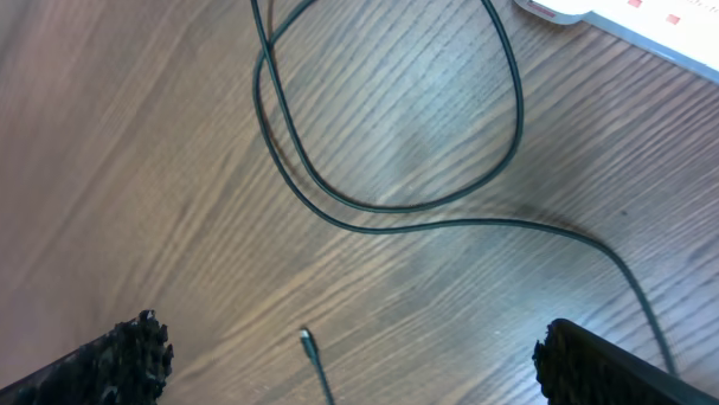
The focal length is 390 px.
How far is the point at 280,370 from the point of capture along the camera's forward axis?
1.223ft

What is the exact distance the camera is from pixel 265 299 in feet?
1.183

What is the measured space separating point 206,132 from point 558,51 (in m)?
0.287

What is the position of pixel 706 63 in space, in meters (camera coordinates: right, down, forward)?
(0.196, -0.079, 0.214)

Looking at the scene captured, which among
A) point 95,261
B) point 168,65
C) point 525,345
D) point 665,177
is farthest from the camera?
point 95,261

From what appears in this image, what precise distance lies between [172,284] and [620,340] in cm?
39.7

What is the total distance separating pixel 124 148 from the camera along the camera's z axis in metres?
0.374

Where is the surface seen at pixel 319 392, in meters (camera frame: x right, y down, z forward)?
(-0.038, 0.180, 0.365)

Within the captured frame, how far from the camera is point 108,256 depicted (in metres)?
0.409

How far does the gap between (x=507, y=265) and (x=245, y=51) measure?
0.890 ft

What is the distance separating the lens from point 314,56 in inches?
11.84

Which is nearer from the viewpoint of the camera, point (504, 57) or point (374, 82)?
point (504, 57)

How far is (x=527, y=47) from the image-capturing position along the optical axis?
0.846 ft

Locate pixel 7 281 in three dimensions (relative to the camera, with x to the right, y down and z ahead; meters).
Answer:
(-0.429, 0.096, 0.467)

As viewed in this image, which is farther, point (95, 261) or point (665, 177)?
point (95, 261)

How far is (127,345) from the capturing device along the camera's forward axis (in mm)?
78

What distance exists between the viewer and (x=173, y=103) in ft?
1.139

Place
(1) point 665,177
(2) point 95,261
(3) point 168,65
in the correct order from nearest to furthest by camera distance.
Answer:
1. (1) point 665,177
2. (3) point 168,65
3. (2) point 95,261

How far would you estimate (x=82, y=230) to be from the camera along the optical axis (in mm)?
413

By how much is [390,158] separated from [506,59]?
4.21 inches

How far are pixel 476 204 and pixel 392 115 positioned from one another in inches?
3.64

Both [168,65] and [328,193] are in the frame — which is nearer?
[328,193]

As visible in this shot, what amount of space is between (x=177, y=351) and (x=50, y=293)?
182 mm
